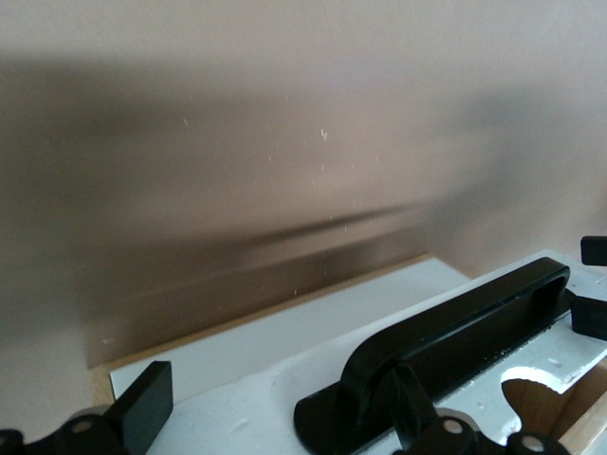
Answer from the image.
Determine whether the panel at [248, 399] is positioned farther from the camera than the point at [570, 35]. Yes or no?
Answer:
no
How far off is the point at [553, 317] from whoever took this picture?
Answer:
0.206 meters
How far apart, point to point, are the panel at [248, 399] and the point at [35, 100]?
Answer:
0.172 meters
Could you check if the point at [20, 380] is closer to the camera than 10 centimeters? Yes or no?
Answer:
no
